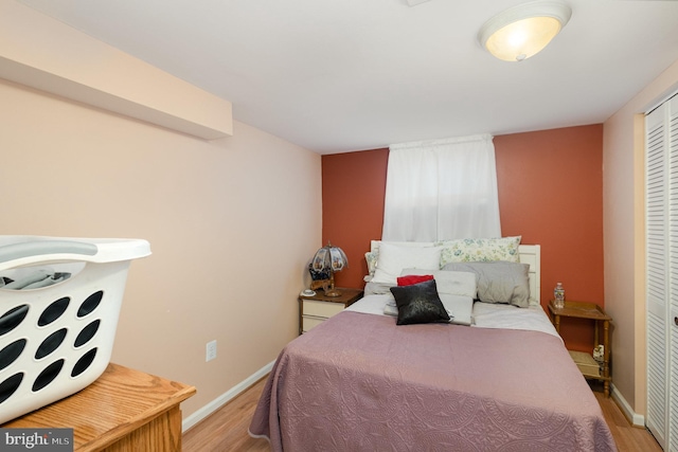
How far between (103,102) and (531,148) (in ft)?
10.7

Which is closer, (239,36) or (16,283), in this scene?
(16,283)

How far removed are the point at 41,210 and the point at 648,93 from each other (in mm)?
3422

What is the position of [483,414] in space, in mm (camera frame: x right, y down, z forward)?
(594, 774, 1276)

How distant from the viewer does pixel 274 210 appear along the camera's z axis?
9.77 ft

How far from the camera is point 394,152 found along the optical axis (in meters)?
3.32

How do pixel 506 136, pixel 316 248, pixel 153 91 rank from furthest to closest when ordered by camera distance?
pixel 316 248 → pixel 506 136 → pixel 153 91

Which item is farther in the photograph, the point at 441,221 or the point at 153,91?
the point at 441,221

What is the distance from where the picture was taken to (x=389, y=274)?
9.82ft

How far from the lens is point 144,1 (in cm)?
120

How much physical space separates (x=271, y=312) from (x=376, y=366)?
163 centimetres

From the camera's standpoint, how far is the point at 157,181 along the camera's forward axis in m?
1.95

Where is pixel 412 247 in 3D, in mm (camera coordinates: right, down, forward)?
(747, 215, 3156)

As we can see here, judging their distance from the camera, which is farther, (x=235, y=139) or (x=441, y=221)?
(x=441, y=221)

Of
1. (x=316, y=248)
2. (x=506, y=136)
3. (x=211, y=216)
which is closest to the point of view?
(x=211, y=216)

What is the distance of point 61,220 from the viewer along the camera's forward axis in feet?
4.96

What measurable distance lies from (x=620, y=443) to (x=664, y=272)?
1096 mm

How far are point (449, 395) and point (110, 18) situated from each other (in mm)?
2145

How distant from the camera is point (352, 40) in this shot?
1.45 metres

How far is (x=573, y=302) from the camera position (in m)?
2.71

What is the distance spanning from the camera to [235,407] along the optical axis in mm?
2389

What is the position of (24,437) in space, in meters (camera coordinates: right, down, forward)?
(-0.54, 0.36, 0.54)

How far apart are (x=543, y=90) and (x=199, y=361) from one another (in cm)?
297
